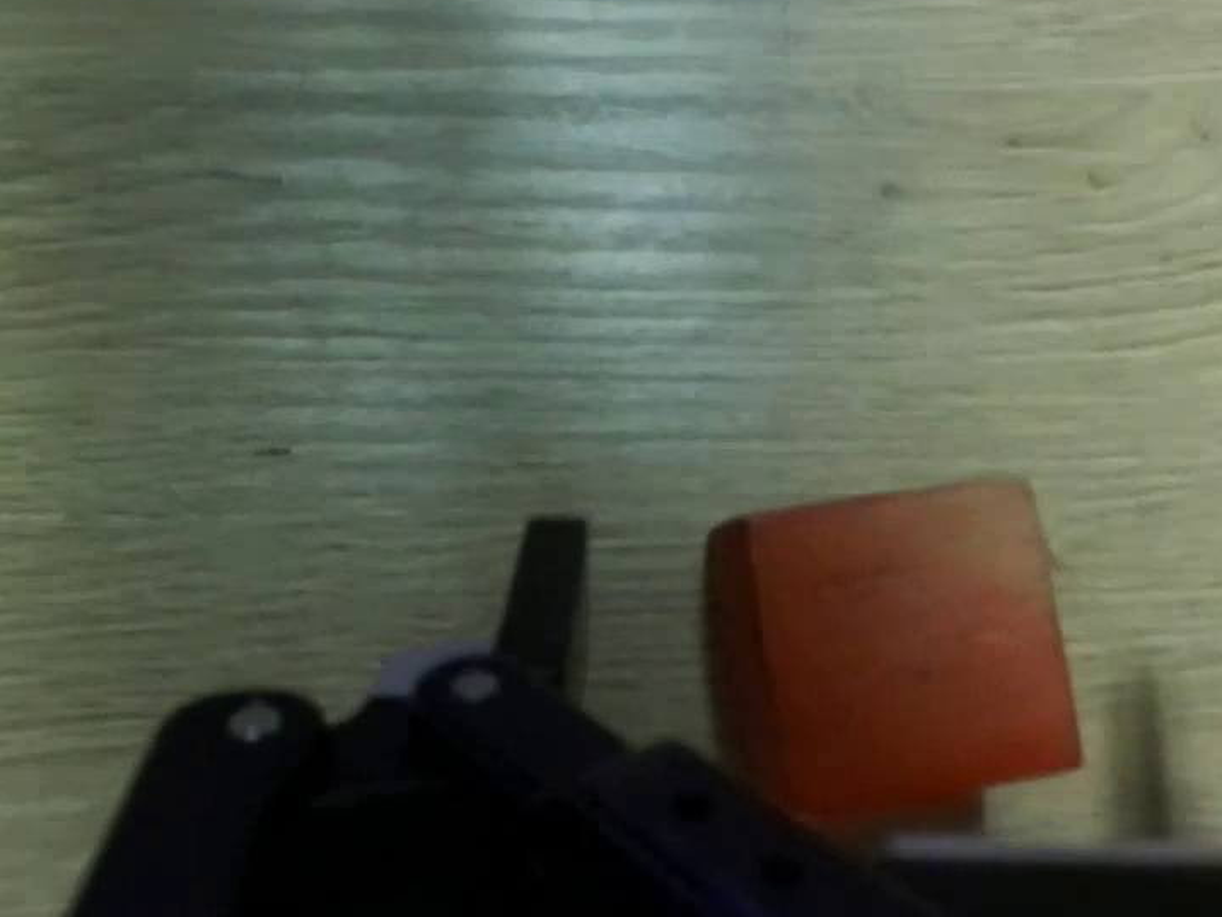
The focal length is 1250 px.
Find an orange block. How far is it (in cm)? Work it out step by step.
Pixel: (884, 637)
Edge pixels: (859, 498), (913, 814)
Span in pixels = √((913 - 859)² + (814 - 498)²) = 321 px
Physical span ≈ 4.6 cm
Distance from the camera = focal length · physical span / span in pixels = 1250 · 4.6 / 321 = 17.9 cm
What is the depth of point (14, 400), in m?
0.202
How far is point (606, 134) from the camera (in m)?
0.215
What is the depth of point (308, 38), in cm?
21.3
